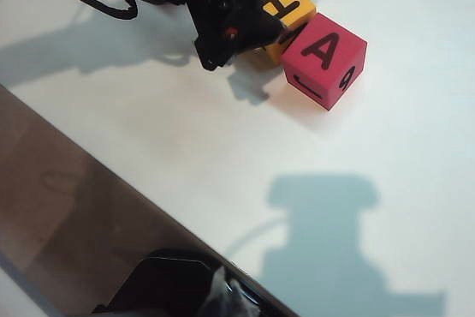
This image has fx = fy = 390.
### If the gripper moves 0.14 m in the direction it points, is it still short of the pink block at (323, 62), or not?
yes

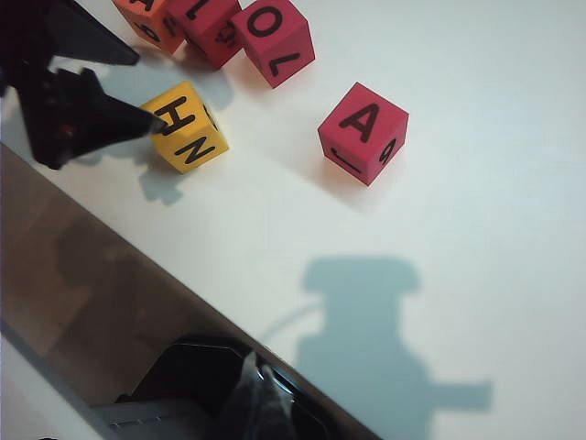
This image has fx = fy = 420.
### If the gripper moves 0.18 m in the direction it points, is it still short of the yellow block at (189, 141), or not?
yes

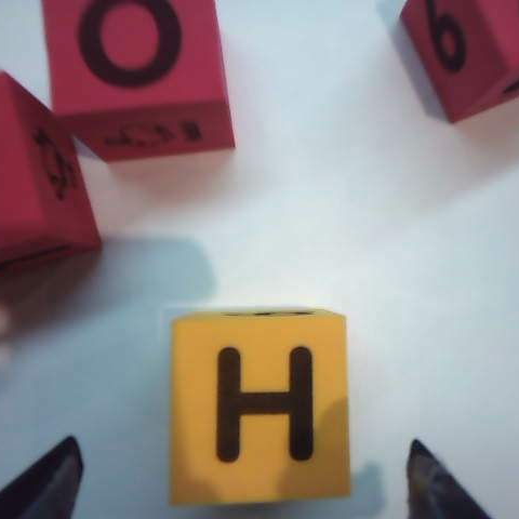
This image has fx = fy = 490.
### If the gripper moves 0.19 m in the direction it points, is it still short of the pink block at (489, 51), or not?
no

